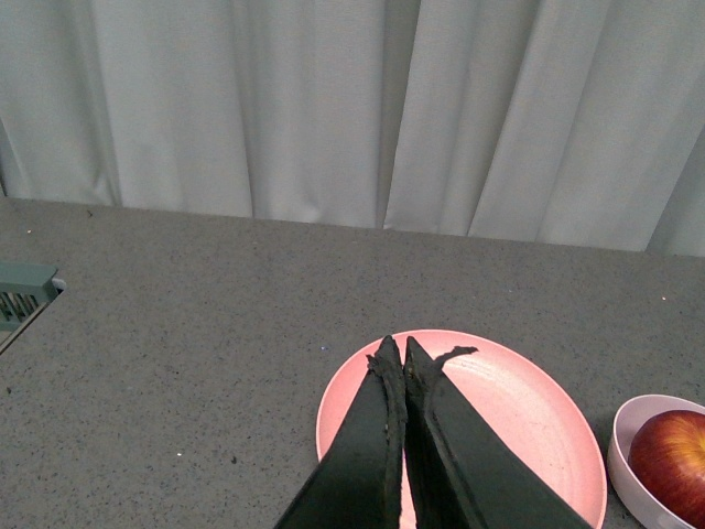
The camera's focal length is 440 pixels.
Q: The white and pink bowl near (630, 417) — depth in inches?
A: 14.6 inches.
